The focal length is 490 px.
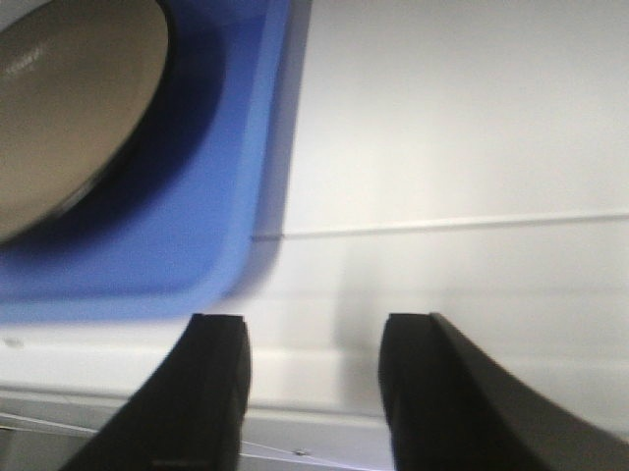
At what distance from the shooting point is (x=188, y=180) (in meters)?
0.29

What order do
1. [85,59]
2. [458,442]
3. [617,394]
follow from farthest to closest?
[85,59], [617,394], [458,442]

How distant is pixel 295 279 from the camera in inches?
9.39

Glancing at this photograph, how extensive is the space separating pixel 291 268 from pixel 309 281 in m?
0.01

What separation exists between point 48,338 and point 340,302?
16.7 cm

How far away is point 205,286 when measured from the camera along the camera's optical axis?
0.748 ft

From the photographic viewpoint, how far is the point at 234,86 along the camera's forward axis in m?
0.31

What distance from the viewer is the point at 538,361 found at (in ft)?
0.66

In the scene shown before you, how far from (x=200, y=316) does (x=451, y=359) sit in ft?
0.18

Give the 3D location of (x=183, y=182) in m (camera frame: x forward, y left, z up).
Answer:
(0.290, 0.078, 0.022)

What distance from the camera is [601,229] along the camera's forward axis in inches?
8.58

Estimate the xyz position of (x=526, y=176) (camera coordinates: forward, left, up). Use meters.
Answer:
(0.241, -0.105, 0.021)

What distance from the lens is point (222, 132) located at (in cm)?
29.8

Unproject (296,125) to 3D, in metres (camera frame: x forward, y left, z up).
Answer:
(0.285, 0.010, 0.055)

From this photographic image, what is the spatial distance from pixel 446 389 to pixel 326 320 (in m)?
0.14

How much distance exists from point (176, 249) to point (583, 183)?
0.21 meters

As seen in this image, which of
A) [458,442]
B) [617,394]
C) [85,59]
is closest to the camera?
[458,442]

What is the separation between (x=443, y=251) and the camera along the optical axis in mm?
231

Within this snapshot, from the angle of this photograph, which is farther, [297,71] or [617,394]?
[297,71]

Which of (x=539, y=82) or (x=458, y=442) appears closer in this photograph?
(x=458, y=442)

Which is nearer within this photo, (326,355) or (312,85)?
(326,355)

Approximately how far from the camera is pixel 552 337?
0.20 m

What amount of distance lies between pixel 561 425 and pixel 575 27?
0.884 ft
